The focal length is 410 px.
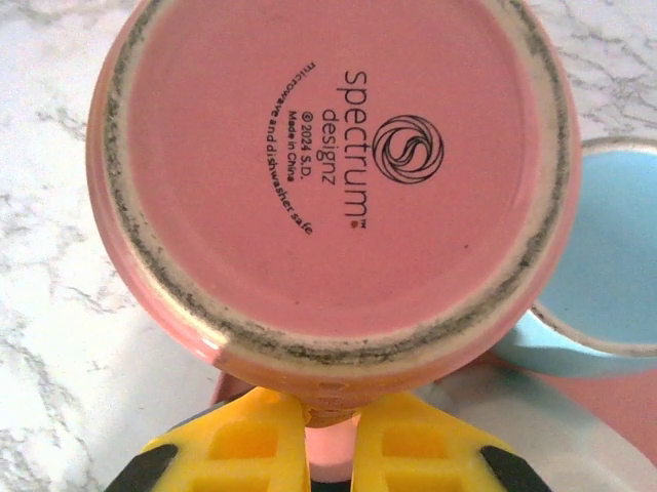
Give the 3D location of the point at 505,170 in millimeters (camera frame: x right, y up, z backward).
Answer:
(27, 12, -61)

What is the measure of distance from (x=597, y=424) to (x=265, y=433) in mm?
97

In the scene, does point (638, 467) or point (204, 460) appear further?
point (638, 467)

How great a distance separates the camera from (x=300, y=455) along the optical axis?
0.062 meters

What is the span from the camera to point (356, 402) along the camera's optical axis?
0.224 ft

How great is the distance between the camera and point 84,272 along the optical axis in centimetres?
27.3

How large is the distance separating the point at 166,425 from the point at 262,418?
0.655 ft

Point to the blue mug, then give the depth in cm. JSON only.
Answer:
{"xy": [606, 256], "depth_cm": 10.2}

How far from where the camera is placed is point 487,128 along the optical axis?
62 mm

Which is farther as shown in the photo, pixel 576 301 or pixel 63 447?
pixel 63 447

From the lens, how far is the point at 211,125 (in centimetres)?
6.1

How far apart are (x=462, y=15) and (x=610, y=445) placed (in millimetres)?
109

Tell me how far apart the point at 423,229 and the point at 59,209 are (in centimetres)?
31.1

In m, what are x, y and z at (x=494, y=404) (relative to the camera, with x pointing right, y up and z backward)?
(0.049, -0.046, -0.120)

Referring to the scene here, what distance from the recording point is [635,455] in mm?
105

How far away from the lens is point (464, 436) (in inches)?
2.63

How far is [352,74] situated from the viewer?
0.062m

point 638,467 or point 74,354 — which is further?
point 74,354
